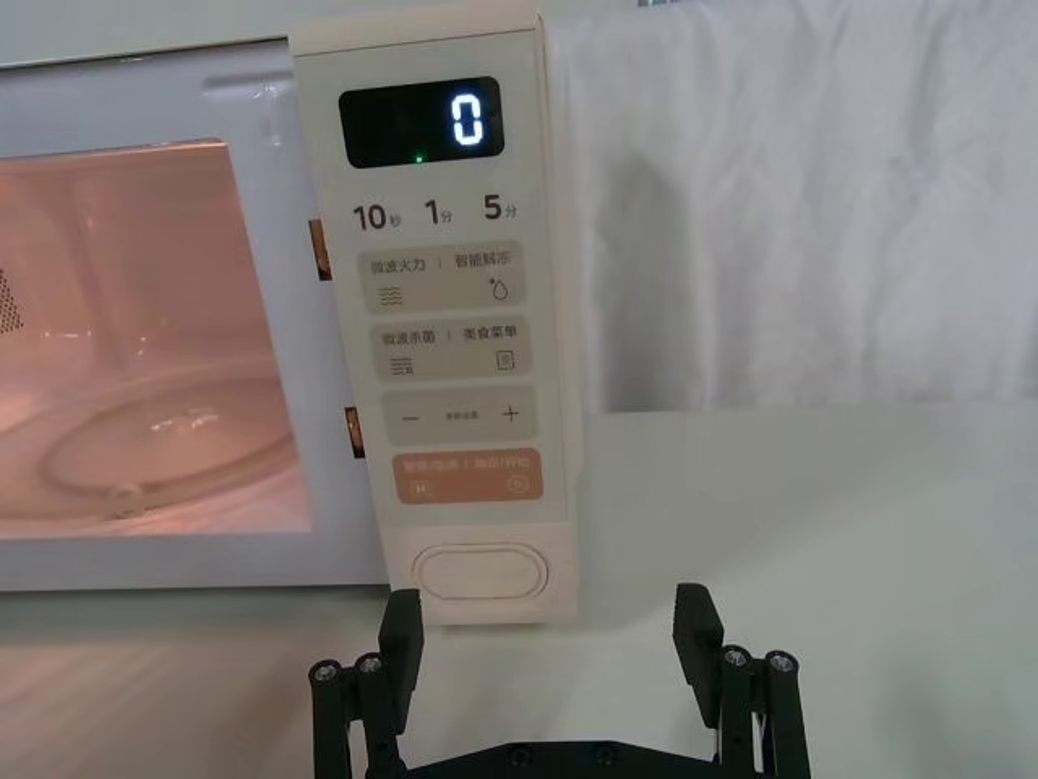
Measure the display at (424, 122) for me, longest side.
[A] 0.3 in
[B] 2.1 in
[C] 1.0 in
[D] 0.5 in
[B]

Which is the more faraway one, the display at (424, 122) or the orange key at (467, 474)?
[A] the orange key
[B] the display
[A]

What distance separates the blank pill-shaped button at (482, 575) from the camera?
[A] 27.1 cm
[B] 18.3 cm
[A]

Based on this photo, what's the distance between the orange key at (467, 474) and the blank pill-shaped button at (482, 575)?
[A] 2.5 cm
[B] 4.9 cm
[B]

